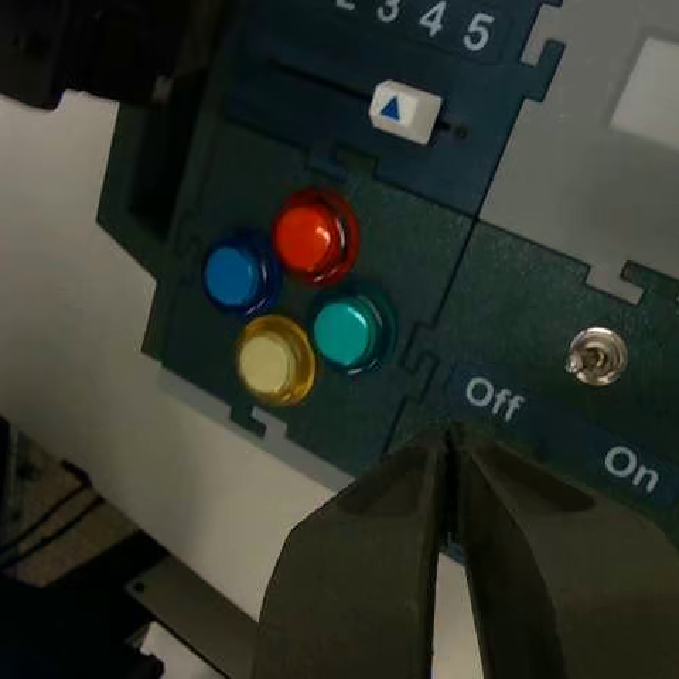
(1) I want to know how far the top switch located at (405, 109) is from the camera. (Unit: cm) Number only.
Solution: 17.3
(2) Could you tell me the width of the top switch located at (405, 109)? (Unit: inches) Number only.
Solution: 0.5
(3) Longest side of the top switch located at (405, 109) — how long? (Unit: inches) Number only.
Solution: 0.8
